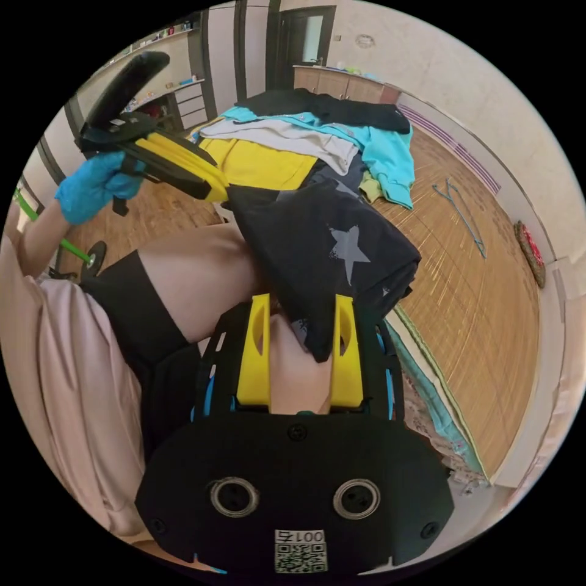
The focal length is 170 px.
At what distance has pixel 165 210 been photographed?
96.6 cm

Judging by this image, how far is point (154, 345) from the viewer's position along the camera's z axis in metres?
0.17

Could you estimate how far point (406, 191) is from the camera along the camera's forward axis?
0.35 m

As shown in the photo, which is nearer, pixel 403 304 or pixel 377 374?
pixel 377 374

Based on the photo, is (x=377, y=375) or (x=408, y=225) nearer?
(x=377, y=375)

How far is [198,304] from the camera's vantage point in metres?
0.22

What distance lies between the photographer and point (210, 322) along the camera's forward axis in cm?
23.1

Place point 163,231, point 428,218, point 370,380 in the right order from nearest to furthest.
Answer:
point 370,380
point 428,218
point 163,231

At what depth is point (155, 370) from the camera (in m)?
0.17

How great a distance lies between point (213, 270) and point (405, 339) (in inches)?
13.04

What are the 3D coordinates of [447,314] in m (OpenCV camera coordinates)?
(0.334, 0.038, 0.284)

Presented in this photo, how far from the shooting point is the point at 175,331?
20.0 centimetres

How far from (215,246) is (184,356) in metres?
0.16

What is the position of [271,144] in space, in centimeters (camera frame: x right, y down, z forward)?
(-5.7, -38.8, 33.2)

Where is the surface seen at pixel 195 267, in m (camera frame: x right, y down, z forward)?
(-0.137, -0.041, 0.212)

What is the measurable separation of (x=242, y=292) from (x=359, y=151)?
51.9cm

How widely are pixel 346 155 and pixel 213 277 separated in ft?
1.45

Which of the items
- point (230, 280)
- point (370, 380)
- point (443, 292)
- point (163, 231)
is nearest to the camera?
point (370, 380)

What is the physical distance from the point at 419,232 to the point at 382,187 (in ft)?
0.47

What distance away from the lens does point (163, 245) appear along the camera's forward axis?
0.21 meters

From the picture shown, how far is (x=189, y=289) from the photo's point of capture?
8.21 inches

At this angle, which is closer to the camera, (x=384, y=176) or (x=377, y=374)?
(x=377, y=374)

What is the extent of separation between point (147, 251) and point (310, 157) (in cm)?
38.9
